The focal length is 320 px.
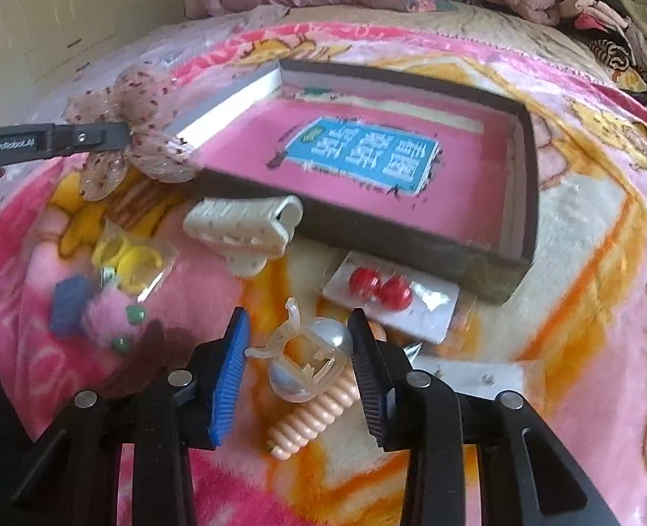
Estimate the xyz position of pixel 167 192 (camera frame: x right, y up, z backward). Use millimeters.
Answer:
(-137, 61, -256)

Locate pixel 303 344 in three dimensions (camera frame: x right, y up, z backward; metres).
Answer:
(-0.009, -0.036, -0.139)

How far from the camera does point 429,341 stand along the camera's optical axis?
153 mm

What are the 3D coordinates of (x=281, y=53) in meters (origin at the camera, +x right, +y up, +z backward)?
(-0.070, 0.380, -0.492)

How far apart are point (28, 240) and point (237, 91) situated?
0.293 meters

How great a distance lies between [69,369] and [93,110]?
0.590 ft

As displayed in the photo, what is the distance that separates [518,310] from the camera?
16.5 cm

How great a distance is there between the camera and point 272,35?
53.4cm

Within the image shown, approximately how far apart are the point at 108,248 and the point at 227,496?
19.3 centimetres

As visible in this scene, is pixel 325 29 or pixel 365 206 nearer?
pixel 365 206

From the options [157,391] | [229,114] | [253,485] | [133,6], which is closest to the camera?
[157,391]

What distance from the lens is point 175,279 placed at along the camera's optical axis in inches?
7.80

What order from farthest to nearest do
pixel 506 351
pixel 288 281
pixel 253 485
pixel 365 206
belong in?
pixel 365 206 > pixel 288 281 > pixel 506 351 > pixel 253 485

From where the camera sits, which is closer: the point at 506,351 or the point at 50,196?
the point at 506,351

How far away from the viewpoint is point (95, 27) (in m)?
1.365

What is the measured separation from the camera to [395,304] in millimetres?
158

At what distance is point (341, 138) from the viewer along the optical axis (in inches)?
10.79

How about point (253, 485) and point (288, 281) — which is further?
point (288, 281)

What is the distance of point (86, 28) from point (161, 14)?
749 millimetres

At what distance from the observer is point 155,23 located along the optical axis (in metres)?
1.823

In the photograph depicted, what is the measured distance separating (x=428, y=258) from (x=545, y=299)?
85mm

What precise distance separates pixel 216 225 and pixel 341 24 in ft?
2.100

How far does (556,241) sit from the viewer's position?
19.1 cm
